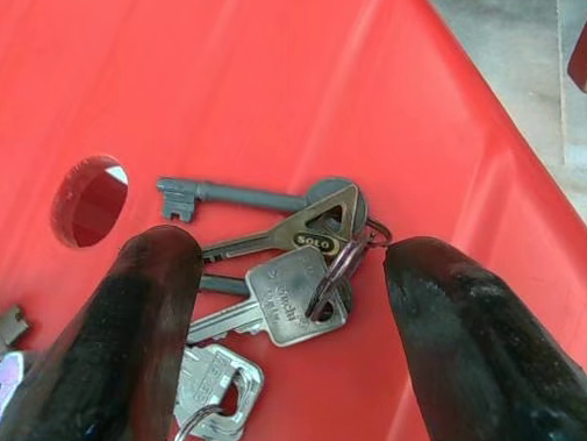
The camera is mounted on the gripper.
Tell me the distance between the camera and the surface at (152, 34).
about 16.4 cm
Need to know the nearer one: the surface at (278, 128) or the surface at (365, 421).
the surface at (365, 421)
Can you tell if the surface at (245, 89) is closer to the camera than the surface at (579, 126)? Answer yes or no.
yes
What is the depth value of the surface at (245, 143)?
about 14.3 cm
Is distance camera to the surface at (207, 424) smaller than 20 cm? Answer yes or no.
yes
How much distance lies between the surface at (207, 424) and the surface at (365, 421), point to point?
about 4.0 cm
